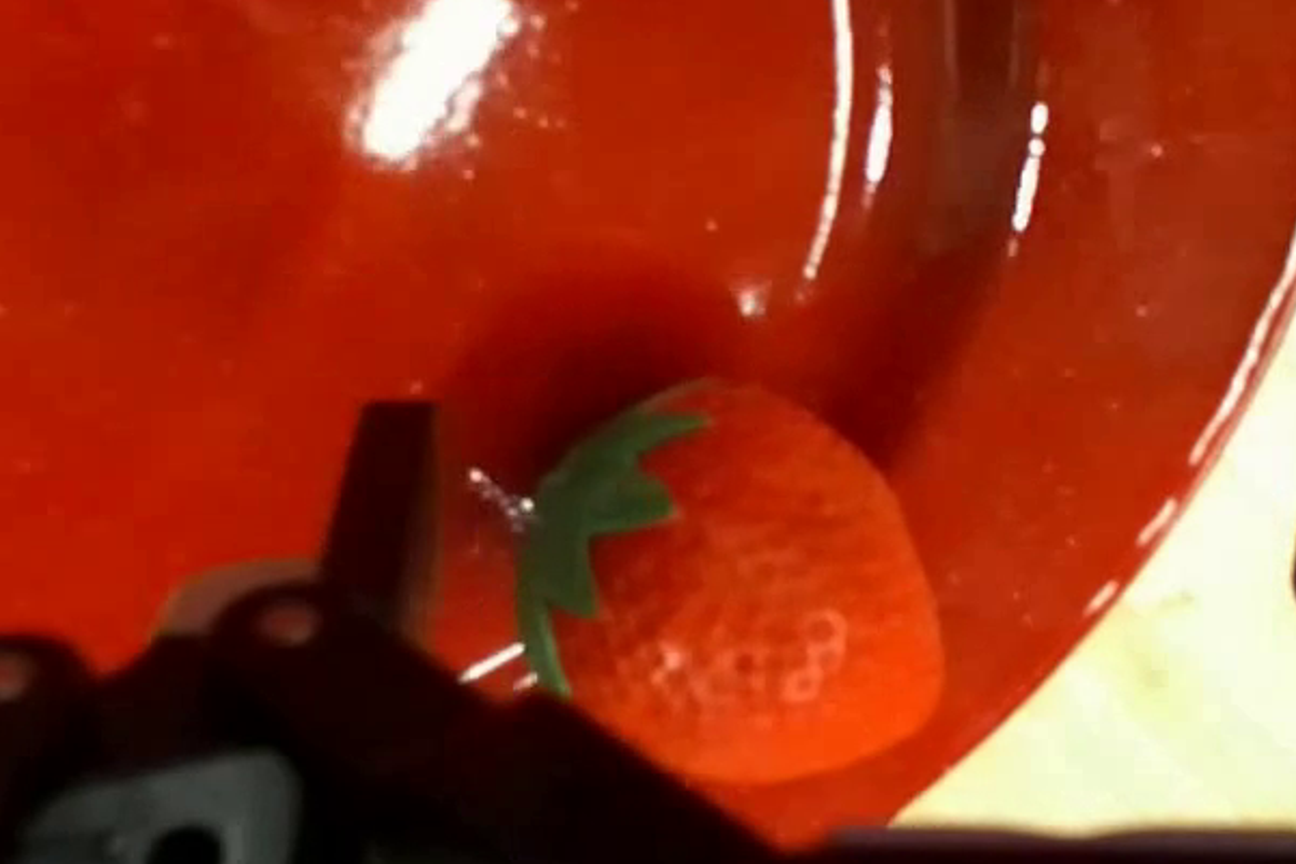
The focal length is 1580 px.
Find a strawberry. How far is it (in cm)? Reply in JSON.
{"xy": [721, 578], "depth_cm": 16.4}
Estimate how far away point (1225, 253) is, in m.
0.177
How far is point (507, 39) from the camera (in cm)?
16.6
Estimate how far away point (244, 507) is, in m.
0.187
